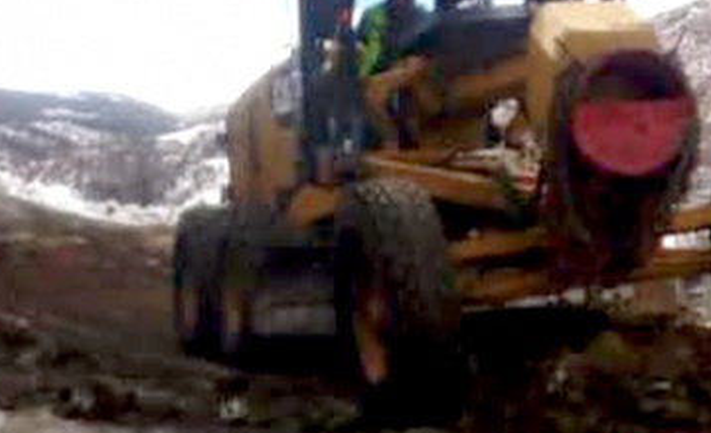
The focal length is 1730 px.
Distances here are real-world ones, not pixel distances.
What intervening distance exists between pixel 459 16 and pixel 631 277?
197 cm

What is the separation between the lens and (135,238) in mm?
26874

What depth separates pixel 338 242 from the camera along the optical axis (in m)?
9.41

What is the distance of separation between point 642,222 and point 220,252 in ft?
20.2

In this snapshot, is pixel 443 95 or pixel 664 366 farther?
pixel 443 95

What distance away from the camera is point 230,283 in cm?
1379

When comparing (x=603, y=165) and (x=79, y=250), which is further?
(x=79, y=250)

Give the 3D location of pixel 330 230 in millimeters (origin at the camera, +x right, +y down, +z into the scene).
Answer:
(-170, 95, 11914)

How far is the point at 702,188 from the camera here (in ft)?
55.7

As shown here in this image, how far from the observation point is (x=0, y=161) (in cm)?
5432

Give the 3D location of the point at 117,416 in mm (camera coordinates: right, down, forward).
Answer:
(-1408, 1182, 10207)

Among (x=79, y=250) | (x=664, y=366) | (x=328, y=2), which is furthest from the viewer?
(x=79, y=250)

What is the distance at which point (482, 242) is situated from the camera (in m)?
8.98

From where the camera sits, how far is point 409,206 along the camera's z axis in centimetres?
877

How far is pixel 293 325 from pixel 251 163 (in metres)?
2.23

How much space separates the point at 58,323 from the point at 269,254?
3275mm

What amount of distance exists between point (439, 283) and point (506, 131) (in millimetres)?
2135

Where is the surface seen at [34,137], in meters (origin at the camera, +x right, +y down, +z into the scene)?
(-11.86, -2.91, 63.30)

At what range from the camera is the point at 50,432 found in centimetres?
980

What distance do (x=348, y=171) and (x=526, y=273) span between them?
210 cm

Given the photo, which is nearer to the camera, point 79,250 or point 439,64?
point 439,64

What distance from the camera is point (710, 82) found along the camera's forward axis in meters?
70.7

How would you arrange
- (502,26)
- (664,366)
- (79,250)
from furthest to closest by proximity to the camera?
(79,250), (502,26), (664,366)
